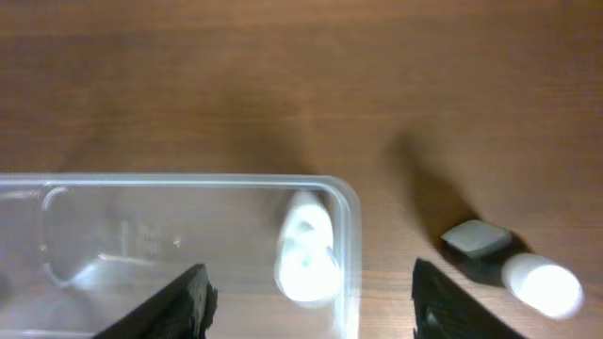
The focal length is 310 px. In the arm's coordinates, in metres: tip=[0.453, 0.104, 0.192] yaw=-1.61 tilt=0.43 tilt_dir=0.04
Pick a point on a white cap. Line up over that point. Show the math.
White cap: pixel (543, 283)
Spot straight below the gripper: (305, 226)
Offset right in the picture: about 0.140 m
Offset up in the picture: about -0.033 m
Picture right, in the arm's axes = (cos(yaw), sin(yaw)) = (cos(-1.61), sin(-1.61)) = (-0.039, -0.999)
Picture up, in the arm's axes = (-sin(yaw), cos(yaw)) = (0.999, -0.039)
Move = offset right * picture right + offset up * picture up = 0.140 * (-0.039, -0.999) + (-0.033) * (0.999, -0.039) = (-0.038, -0.139) m
Target = tip + move = (0.453, 0.104) + (-0.038, -0.139) = (0.415, -0.035) m
Length of the move = sqrt((-0.038)^2 + (-0.139)^2) = 0.144 m
Lined up before moving (within 0.02 m)? 0.144 >= 0.02, so no
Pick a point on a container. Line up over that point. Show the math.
Container: pixel (105, 234)
Spot straight below the gripper: (305, 226)
Offset right in the picture: about -0.205 m
Offset up in the picture: about -0.032 m
Picture right, in the arm's axes = (cos(yaw), sin(yaw)) = (cos(-1.61), sin(-1.61)) = (-0.039, -0.999)
Picture up, in the arm's axes = (-sin(yaw), cos(yaw)) = (0.999, -0.039)
Move = offset right * picture right + offset up * picture up = -0.205 * (-0.039, -0.999) + (-0.032) * (0.999, -0.039) = (-0.024, 0.206) m
Target = tip + move = (0.453, 0.104) + (-0.024, 0.206) = (0.429, 0.310) m
Length of the move = sqrt((-0.024)^2 + 0.206^2) = 0.207 m
Lined up before moving (within 0.02 m)? 0.207 >= 0.02, so no
